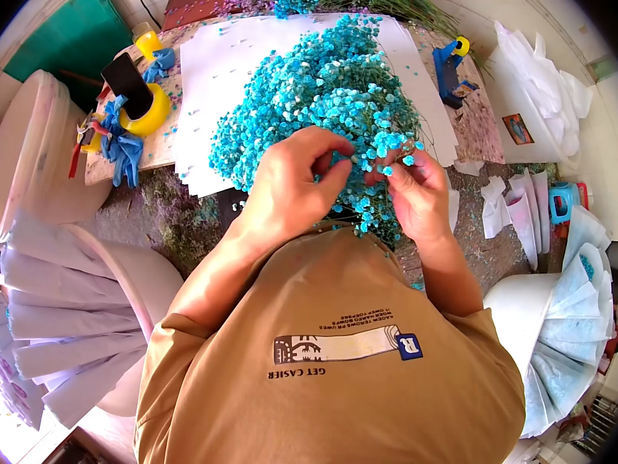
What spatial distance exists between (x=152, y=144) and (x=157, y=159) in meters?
0.049

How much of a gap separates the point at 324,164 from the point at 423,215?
118mm

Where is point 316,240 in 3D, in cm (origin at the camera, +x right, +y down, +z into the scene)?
(1.2, 1.3, 35.5)

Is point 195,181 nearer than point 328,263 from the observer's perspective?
No

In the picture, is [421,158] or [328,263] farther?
[328,263]

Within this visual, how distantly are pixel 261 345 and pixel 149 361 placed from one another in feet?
0.566

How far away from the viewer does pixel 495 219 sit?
117.9 cm

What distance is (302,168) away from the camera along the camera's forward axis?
0.195 m

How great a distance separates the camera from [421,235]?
0.265m

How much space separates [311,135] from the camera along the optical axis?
0.203m

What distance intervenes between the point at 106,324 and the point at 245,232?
31.76 inches

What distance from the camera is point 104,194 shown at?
96.9 cm

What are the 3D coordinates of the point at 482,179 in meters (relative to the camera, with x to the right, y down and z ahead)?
(1.151, -0.360, 1.244)

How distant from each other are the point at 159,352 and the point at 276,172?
0.255 metres

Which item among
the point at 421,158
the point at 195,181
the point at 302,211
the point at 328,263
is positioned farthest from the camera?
the point at 195,181

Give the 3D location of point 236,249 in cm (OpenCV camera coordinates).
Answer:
(-7.1, 1.7, 22.3)

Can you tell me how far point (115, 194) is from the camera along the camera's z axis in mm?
1003

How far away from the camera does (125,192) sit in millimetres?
1028

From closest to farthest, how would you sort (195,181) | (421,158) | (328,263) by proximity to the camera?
(421,158), (328,263), (195,181)

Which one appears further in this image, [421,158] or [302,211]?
[421,158]

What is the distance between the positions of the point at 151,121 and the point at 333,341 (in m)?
0.548

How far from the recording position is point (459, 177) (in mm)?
1218

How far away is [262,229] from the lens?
0.209m
